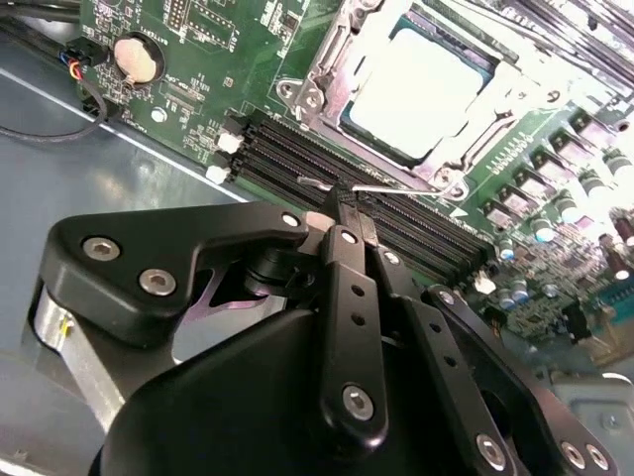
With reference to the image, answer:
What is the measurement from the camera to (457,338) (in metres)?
0.11

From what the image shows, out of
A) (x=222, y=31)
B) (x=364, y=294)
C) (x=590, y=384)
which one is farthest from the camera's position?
(x=590, y=384)

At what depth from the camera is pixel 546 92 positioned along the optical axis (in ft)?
0.50

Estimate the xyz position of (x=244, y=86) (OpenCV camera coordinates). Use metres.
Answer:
(-0.032, -0.068, 0.179)

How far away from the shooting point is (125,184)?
0.607 ft

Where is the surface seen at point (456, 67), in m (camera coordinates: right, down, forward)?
(0.053, -0.064, 0.148)

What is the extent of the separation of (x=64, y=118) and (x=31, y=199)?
55 millimetres

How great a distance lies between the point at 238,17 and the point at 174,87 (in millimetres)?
48

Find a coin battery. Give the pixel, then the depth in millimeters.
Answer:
[136, 57], 174 millimeters

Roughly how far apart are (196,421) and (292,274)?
0.190 ft

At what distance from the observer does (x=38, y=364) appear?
78 mm

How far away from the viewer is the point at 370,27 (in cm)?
14.6

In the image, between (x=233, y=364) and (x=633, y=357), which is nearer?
(x=233, y=364)

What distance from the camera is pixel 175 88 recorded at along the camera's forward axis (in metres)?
0.19

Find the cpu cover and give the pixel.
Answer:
(332, 73)

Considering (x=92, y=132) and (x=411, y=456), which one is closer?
(x=411, y=456)

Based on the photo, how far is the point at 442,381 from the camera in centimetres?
7.5

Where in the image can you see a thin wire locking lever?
[406, 191]

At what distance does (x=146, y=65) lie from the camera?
176 mm

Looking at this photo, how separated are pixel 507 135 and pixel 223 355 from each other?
0.15 metres
